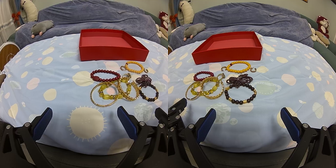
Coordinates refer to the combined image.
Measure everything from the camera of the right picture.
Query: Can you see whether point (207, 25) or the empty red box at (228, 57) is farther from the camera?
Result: Point (207, 25).
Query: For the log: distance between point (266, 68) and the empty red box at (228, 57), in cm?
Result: 12.4cm.
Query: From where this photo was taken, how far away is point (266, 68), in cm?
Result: 23.3cm.
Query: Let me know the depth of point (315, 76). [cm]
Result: 23.1cm.
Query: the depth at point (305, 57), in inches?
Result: 12.8in.
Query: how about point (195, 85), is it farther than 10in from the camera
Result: No.
